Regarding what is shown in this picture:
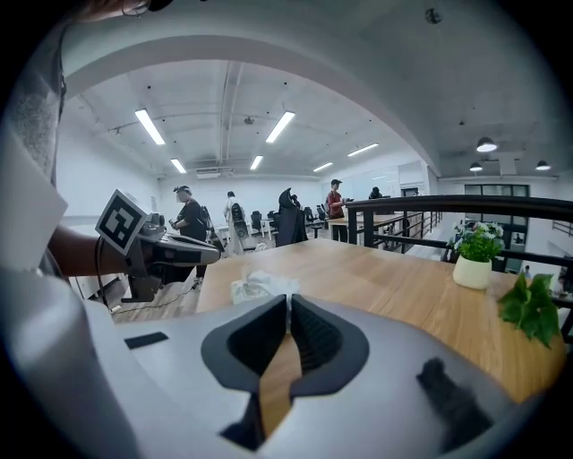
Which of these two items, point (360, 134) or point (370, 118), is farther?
point (360, 134)

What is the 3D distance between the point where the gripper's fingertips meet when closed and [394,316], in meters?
0.290

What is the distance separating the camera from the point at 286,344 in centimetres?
20.4

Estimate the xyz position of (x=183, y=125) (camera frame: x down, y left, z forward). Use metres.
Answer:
(-2.554, 2.634, 2.359)

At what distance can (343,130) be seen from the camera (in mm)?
3829

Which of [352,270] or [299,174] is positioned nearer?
[352,270]

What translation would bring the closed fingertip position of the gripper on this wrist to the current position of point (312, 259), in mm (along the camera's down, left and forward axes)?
(91, -110, 515)

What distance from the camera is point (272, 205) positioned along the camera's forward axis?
19.188 feet

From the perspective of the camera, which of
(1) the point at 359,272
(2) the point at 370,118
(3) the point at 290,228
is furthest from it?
(2) the point at 370,118

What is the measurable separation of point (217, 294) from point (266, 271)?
0.214 m

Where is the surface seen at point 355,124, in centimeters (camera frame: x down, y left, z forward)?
(-331.6, -208.3, 341.5)

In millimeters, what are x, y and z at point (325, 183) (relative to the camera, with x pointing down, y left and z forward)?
(-2141, -1663, 6087)

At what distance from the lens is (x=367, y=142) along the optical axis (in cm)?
428.7

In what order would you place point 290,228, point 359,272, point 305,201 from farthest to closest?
point 305,201 → point 290,228 → point 359,272

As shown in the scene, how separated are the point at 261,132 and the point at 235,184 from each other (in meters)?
2.419

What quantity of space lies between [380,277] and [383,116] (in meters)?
2.079

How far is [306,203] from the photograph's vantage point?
243.01 inches

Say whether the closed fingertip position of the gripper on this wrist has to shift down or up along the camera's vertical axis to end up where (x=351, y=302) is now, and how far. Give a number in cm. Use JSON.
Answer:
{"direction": "down", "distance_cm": 13.1}

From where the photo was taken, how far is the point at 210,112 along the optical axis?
7.038ft

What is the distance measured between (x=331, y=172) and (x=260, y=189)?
3445 millimetres

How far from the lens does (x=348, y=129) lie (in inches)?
147.70

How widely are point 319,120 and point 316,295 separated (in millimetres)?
4551

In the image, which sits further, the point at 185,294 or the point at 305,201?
the point at 305,201

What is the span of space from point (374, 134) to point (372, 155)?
0.898 m

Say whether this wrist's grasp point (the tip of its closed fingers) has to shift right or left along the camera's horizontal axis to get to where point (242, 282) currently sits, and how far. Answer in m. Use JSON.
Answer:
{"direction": "left", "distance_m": 0.115}

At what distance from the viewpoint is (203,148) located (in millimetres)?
3641

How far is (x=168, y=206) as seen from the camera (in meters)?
4.256
